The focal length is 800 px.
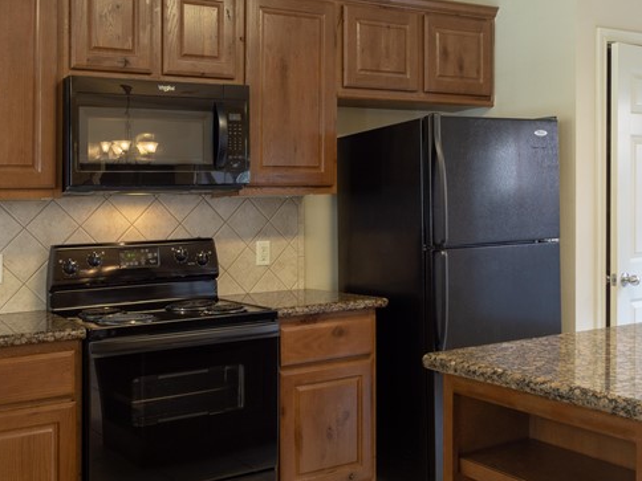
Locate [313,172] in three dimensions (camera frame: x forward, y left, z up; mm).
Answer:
(3444, 33, 290)

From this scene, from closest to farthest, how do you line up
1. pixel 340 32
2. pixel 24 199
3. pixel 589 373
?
1. pixel 589 373
2. pixel 24 199
3. pixel 340 32

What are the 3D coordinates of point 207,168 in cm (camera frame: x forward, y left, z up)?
(311, 44, 28)

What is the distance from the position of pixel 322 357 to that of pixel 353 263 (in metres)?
0.64

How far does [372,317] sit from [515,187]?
2.76 feet

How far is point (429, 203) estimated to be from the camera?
10.7 ft

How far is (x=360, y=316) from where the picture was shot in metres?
3.35

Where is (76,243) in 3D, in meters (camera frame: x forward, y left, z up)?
(3.21, 0.99, -0.01)

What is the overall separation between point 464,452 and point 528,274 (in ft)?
5.70

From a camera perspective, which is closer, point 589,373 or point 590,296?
point 589,373

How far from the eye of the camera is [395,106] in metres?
3.88

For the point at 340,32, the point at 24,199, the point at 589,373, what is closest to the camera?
the point at 589,373

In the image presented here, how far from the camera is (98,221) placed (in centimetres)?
326

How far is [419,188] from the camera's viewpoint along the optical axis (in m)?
3.28

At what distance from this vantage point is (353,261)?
3735mm

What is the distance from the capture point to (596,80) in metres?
3.68

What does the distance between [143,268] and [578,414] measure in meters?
2.08

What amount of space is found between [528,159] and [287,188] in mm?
1066

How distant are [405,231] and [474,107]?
1.05 metres

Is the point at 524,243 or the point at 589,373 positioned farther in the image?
the point at 524,243

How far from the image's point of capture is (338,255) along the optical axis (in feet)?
12.9

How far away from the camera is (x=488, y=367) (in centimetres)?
179

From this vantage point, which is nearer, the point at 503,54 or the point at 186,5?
the point at 186,5
